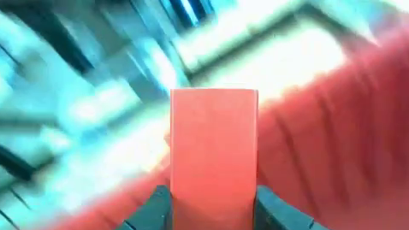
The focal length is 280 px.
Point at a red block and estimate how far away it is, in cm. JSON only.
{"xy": [215, 171], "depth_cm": 9.6}
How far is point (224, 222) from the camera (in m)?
0.096
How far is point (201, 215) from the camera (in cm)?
9.7
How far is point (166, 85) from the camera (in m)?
0.599
